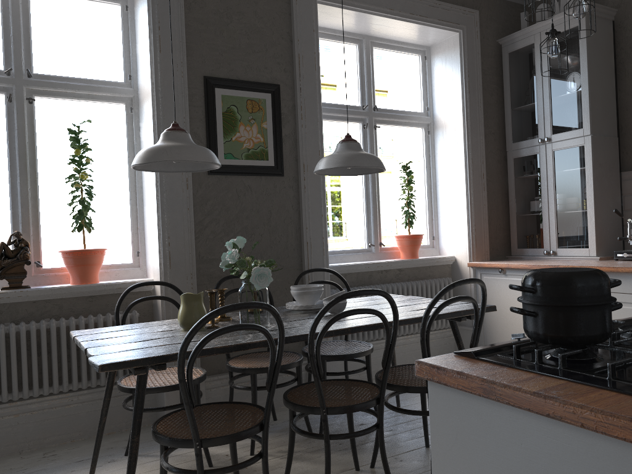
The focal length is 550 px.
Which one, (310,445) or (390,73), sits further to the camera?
(390,73)

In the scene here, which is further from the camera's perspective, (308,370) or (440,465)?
(308,370)

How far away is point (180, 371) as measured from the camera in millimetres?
1790

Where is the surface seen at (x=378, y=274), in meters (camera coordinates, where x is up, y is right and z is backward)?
(-0.30, 0.30, -4.34)

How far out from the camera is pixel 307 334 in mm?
2251

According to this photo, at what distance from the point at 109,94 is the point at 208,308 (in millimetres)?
1501

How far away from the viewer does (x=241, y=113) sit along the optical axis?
3.53m

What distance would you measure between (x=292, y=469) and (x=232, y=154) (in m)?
1.91

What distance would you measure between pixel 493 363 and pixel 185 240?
2.54 m

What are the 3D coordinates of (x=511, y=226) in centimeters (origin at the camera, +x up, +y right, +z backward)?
(9, 148, -471)

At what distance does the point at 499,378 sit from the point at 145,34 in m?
3.11

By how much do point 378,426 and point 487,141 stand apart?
312 centimetres

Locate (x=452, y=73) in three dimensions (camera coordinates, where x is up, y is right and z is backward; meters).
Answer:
(1.38, 0.95, -4.63)

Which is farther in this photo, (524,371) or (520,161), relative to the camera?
(520,161)

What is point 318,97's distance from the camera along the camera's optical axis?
381 cm

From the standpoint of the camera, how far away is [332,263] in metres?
4.27

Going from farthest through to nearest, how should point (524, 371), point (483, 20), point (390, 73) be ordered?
point (390, 73)
point (483, 20)
point (524, 371)

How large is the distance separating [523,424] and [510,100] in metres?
4.19

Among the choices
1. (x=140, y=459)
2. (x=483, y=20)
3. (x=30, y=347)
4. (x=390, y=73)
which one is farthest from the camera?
(x=390, y=73)

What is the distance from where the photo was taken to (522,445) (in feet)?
3.06

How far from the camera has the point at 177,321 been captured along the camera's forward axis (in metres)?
2.75

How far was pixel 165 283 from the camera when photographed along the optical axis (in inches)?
122

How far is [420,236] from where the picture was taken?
177 inches
